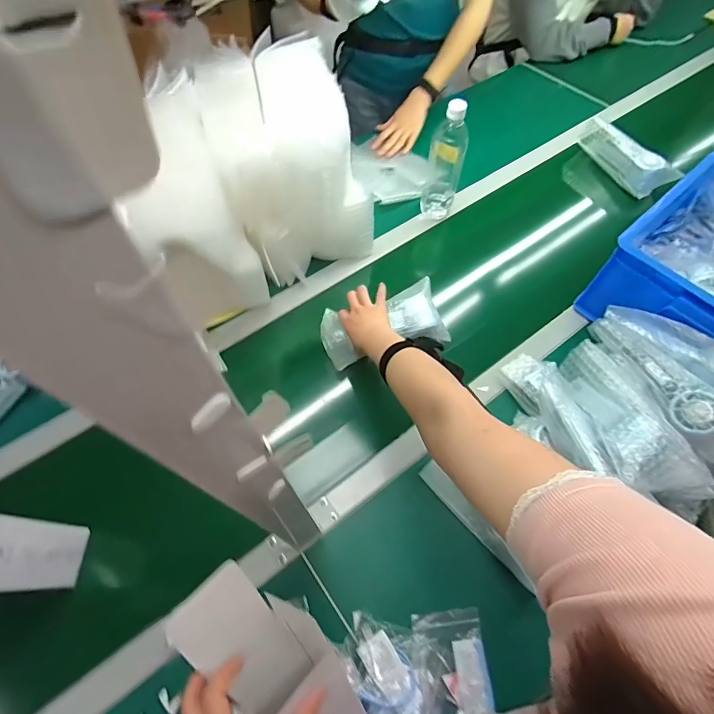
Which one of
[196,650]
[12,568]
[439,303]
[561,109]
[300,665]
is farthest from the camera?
[439,303]

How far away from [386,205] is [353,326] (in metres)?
0.378

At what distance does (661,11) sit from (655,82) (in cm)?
57.1

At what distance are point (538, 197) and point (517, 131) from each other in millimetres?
233

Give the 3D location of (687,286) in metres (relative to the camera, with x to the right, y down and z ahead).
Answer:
(0.454, -0.097, 0.557)

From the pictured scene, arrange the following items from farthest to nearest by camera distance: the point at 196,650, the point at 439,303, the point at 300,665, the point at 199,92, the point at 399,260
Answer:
the point at 439,303, the point at 399,260, the point at 199,92, the point at 300,665, the point at 196,650

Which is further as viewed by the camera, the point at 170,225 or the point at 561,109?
the point at 561,109

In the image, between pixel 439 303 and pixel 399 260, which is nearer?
pixel 399 260

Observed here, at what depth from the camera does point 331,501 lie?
0.579m

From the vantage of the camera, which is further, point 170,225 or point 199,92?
point 199,92

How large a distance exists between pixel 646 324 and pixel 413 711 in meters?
0.584

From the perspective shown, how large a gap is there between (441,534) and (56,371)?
540mm

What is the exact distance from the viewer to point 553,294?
1.498 meters

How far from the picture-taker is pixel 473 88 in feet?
4.613

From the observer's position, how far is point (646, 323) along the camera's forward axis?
591 millimetres

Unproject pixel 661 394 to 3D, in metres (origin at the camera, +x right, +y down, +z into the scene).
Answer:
(0.404, 0.050, 0.538)

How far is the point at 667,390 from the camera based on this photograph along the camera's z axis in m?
0.536

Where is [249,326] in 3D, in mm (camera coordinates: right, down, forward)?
(-193, -56, 730)

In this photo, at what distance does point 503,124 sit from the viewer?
1416mm

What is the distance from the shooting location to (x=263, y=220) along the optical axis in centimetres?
63.4

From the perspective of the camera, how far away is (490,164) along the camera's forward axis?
5.186 ft

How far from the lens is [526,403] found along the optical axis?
63.0 centimetres

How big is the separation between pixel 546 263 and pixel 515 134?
462 mm
